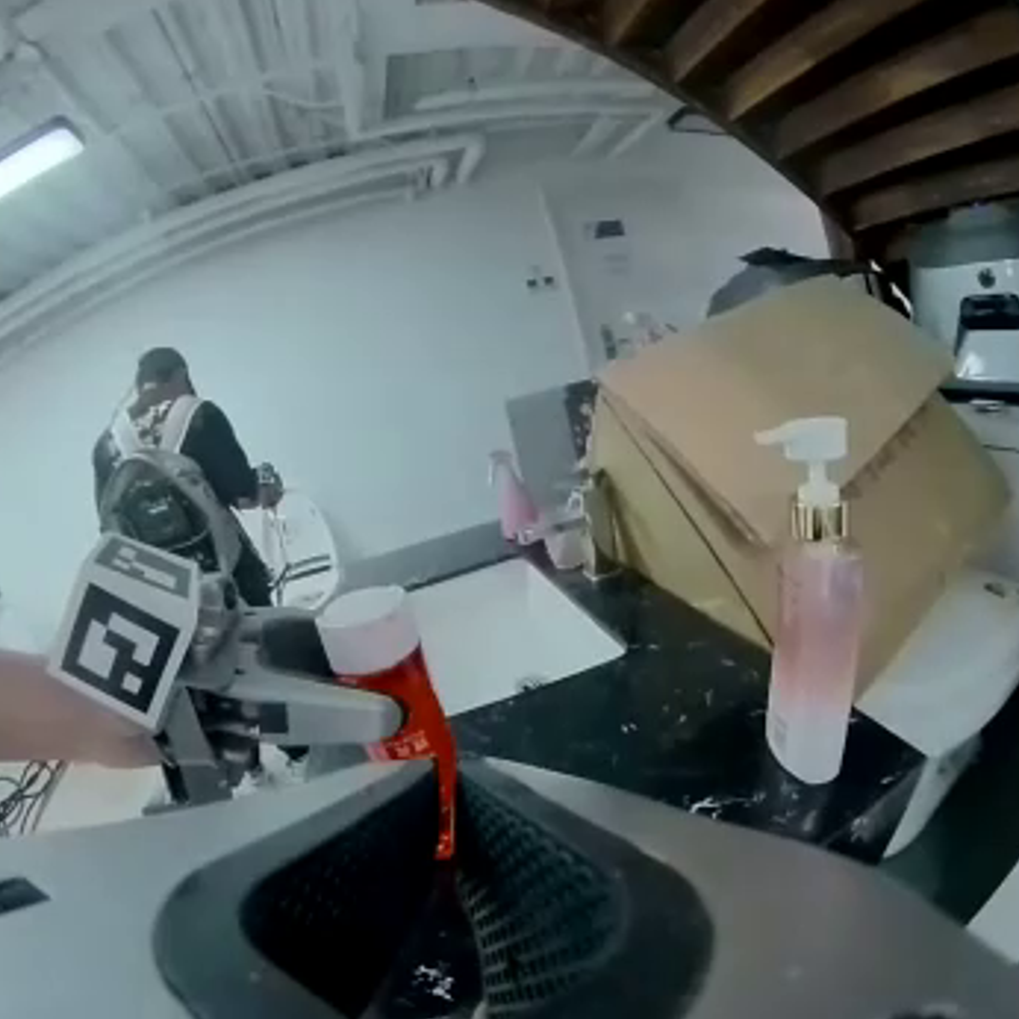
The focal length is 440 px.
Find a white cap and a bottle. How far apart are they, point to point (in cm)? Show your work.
White cap: pixel (369, 631), depth ≈ 24.3 cm
Bottle: pixel (820, 569), depth ≈ 22.6 cm
Offset across the image ≈ 27.4 cm
Depth offset = 24.3 - 22.6 = 1.7 cm
Total distance = √(offset across the image² + depth offset²) = √(27.4² + 1.7²) = 27.5 cm
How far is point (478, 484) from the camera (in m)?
2.801
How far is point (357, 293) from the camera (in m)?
2.408
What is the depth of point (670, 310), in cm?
283.4
